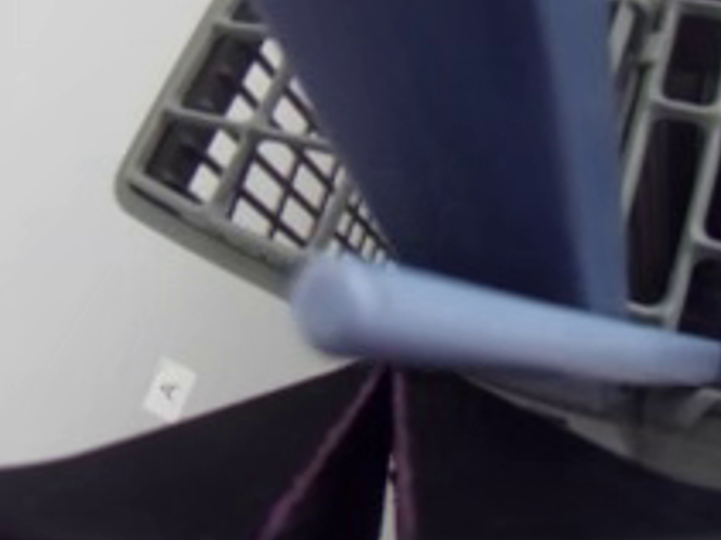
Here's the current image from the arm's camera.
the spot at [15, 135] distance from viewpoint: 0.320m
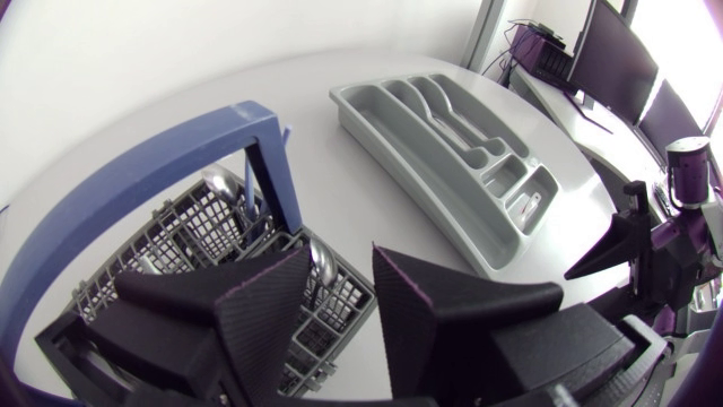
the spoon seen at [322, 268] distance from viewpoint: 0.136m
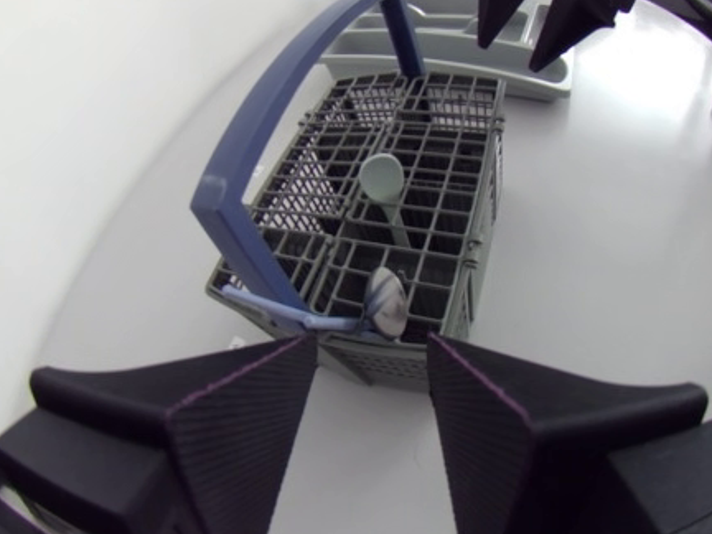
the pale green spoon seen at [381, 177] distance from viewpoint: 0.199m
